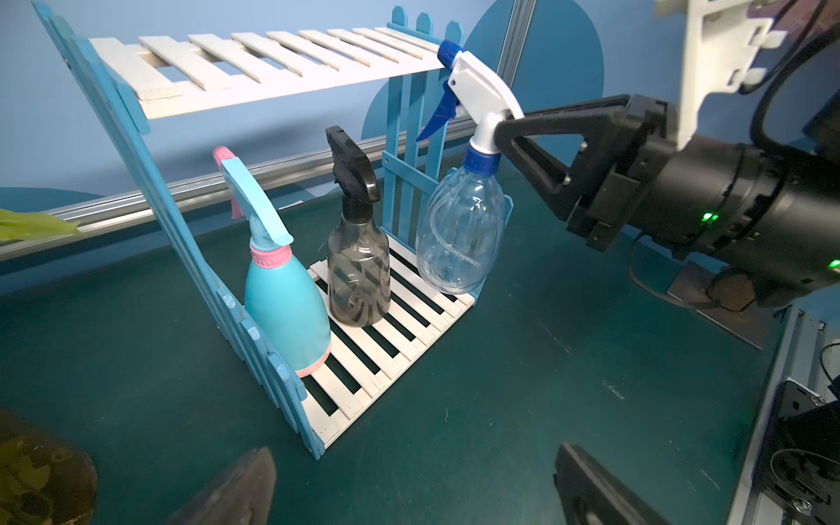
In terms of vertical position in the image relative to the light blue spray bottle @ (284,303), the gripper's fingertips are further down.
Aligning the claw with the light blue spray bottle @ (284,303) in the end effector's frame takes 110 mm left and 38 mm down.
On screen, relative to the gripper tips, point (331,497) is lower.
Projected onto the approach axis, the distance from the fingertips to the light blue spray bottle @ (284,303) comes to 152 mm.
